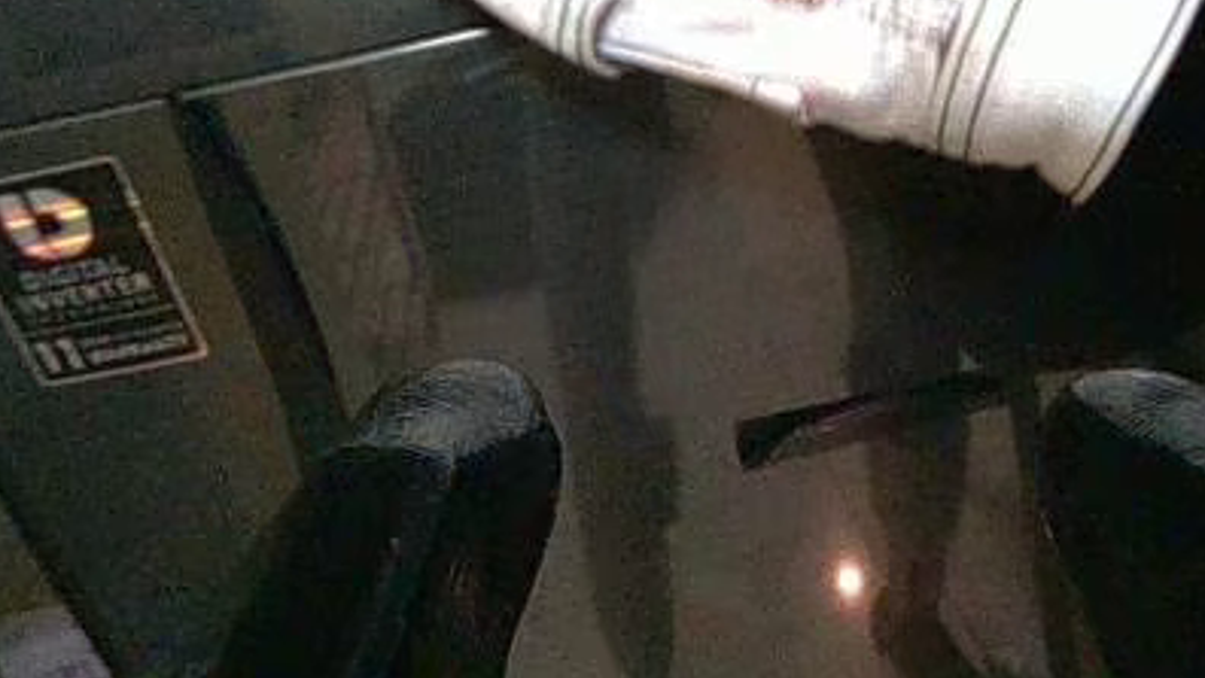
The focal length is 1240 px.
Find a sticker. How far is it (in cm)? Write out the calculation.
Position in the image: (62, 247)
Endpoints: (23, 173), (120, 376)
Span in pixels = sqrt((120 - 23)^2 + (376 - 173)^2) = 225 px
Real span ≈ 5.3 cm
Depth = focal length * real span / span in pixels = 1240 * 5.3 / 225 = 29.2 cm
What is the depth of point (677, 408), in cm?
32.9
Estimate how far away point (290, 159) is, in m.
0.272
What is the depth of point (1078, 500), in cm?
10.1
